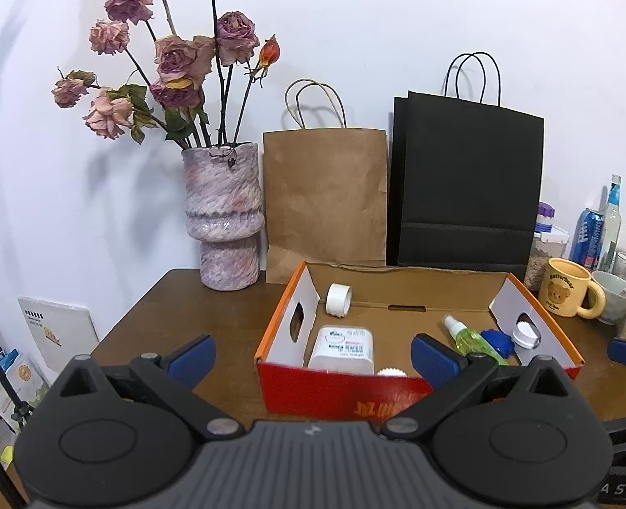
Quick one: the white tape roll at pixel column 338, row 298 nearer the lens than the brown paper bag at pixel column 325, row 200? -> yes
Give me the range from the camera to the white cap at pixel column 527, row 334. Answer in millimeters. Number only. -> 308
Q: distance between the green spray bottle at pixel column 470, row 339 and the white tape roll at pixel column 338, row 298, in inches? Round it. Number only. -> 7
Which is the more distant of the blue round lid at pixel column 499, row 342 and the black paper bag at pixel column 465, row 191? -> black paper bag
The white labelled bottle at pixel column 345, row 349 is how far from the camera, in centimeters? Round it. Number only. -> 30
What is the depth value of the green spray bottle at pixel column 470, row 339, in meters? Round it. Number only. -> 0.33
